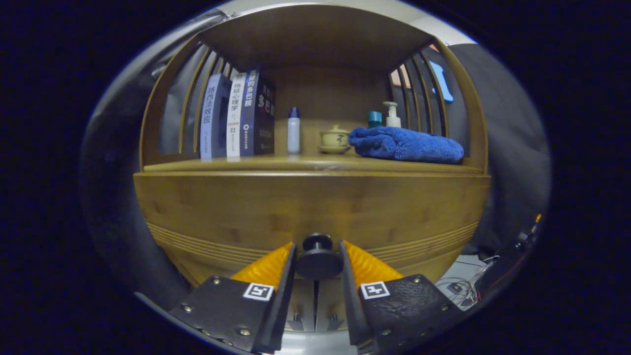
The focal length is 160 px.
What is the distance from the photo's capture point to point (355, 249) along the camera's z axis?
0.418ft

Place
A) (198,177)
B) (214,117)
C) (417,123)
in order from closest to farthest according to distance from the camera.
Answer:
(198,177)
(214,117)
(417,123)

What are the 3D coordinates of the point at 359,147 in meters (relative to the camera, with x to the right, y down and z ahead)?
(0.073, -0.076, 0.280)

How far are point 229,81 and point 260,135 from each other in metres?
0.208

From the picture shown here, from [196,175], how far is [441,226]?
30.0 cm

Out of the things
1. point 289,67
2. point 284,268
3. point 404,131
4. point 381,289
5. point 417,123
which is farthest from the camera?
point 289,67

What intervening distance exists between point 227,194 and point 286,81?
493mm

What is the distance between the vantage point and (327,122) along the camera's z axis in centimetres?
46.5

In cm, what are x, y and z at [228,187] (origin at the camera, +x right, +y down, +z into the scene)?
(-8.4, 0.4, 13.5)

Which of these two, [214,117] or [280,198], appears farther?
[214,117]

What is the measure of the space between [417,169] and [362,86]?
47.0cm

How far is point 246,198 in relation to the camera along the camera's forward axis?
0.450 ft

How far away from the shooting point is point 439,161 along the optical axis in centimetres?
19.4

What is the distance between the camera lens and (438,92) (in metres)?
0.226

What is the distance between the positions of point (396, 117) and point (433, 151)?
271 millimetres

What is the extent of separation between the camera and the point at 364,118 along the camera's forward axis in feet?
1.543

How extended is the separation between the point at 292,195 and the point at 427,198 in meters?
0.143

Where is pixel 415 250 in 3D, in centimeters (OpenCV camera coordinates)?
(12.5, 9.8, 16.3)

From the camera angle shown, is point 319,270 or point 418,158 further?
point 418,158

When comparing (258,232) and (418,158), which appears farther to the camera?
(418,158)

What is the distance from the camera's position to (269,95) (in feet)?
1.228

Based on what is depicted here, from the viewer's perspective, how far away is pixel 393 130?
19.0cm

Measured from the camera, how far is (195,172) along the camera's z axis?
134 millimetres
